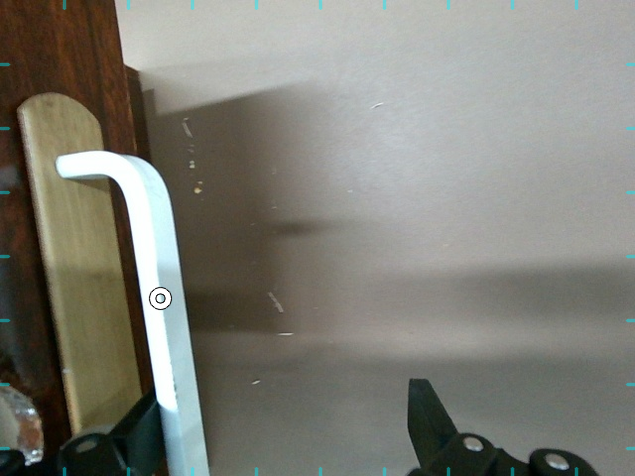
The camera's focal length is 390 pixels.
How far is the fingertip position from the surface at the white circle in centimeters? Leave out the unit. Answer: 7.3
